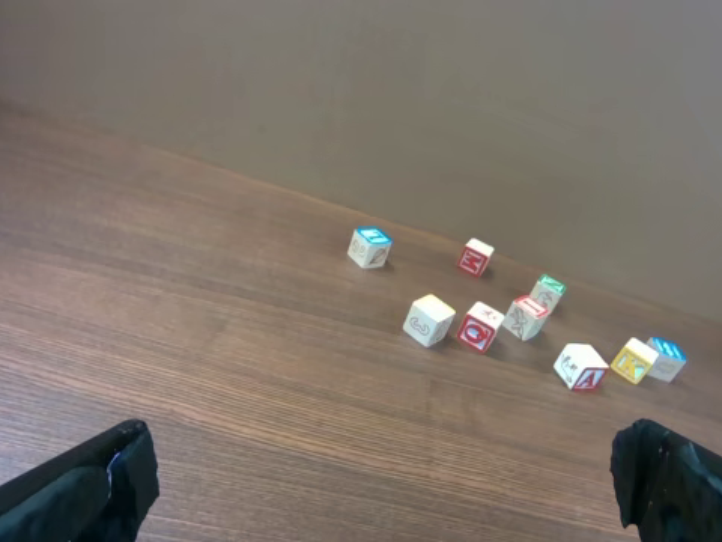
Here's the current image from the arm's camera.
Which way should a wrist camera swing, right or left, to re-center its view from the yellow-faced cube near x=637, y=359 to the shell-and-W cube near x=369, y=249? left
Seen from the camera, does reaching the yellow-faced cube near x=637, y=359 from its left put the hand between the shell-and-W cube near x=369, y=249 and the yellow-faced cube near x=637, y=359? yes
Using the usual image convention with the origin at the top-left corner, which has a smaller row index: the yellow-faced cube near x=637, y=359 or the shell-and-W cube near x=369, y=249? the shell-and-W cube
